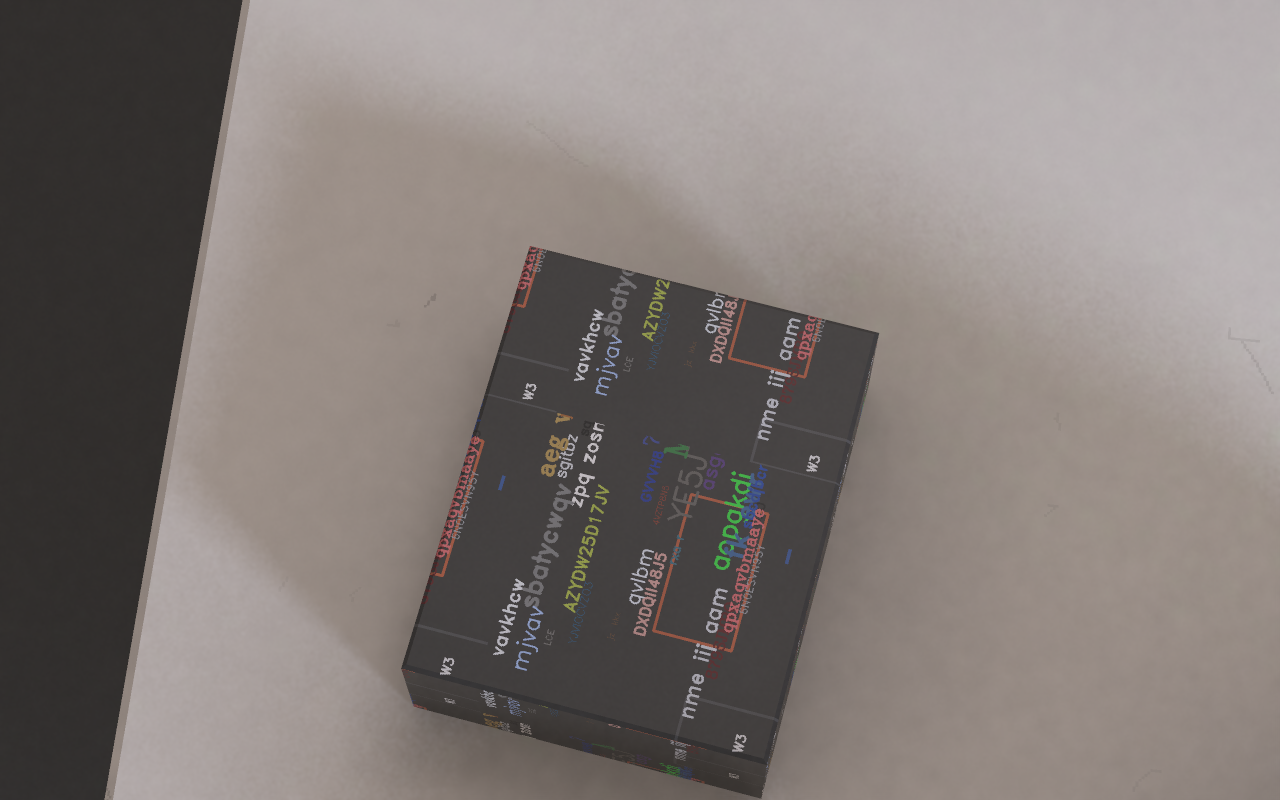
[request] what is distance of the box at 641,521 to the camera
Report lengths in cm.
[reply] roughly 53.3 cm
[request] Which has the larger distance to the camera, the spot at 564,393 or the spot at 110,73?
[reply] the spot at 110,73
[request] The spot at 823,354: more than 40 cm from the lens or not? Yes or no?
[reply] yes
